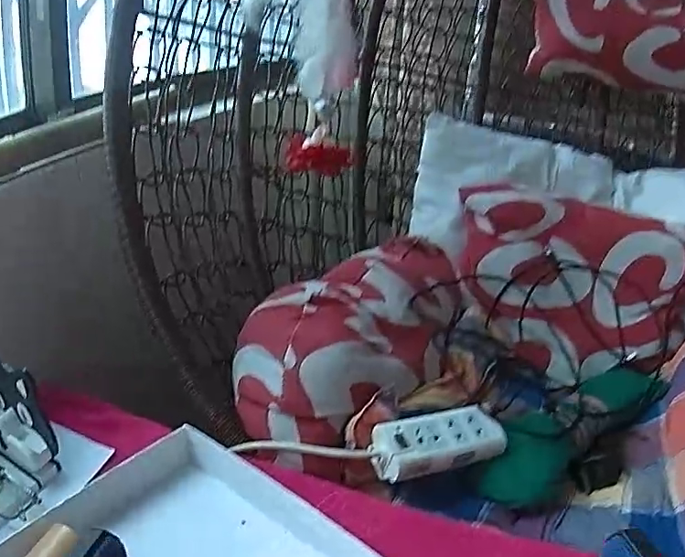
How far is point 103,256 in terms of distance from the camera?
2.349 ft

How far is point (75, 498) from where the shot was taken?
1.340ft

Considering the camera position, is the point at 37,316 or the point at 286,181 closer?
the point at 37,316

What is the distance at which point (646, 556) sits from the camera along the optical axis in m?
0.09

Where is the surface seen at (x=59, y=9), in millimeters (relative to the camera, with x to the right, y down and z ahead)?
(-386, -385, 644)

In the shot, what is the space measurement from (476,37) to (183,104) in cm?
51.5

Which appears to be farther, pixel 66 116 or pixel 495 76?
pixel 495 76

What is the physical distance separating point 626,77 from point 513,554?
2.284 feet

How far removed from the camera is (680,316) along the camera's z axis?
698 mm

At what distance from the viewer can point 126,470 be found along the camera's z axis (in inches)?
17.63

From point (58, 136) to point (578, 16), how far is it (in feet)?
2.44

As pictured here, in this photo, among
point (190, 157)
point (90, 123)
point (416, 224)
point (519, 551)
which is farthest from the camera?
point (416, 224)

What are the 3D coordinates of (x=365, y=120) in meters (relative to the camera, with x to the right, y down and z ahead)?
(0.033, -0.241, 0.830)

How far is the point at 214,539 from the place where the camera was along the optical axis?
422mm

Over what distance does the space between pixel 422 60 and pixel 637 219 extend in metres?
0.41

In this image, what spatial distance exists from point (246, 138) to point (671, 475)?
24.83 inches

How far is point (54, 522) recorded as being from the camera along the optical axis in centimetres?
39.3

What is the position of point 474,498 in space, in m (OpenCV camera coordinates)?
(0.128, 0.211, 0.503)

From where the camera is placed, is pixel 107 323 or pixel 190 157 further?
pixel 107 323

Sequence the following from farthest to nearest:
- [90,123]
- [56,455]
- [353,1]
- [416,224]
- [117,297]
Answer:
[416,224]
[117,297]
[90,123]
[353,1]
[56,455]

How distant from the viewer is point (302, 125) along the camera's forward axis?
77.1 centimetres

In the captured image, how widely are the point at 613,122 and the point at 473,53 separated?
0.863 feet

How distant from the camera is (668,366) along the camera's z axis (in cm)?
64.8
